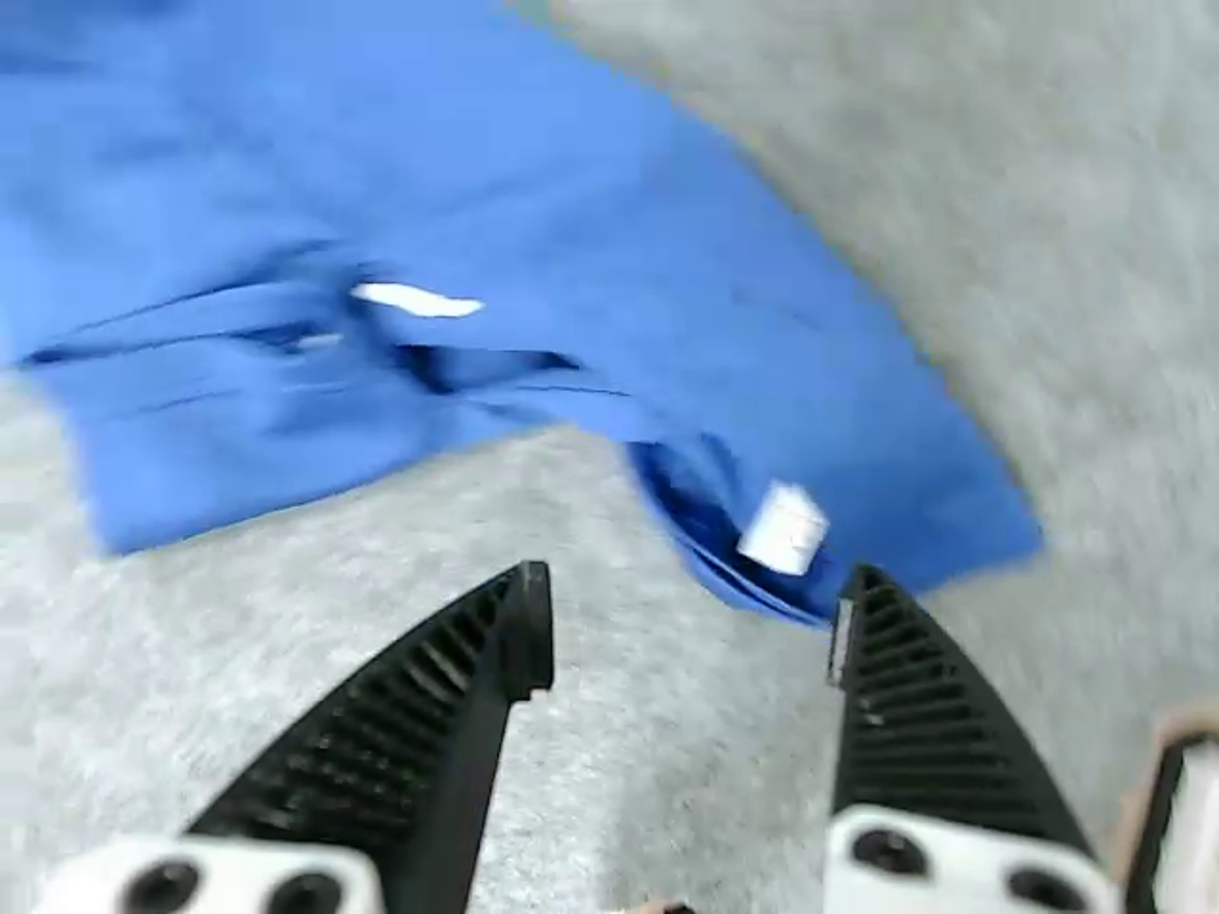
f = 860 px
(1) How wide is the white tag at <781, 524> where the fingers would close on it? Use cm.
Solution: approximately 2.1 cm
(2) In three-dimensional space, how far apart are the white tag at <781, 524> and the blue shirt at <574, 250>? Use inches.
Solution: approximately 4.1 in
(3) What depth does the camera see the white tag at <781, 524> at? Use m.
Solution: approximately 0.264 m
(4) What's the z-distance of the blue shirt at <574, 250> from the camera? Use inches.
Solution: approximately 10.4 in
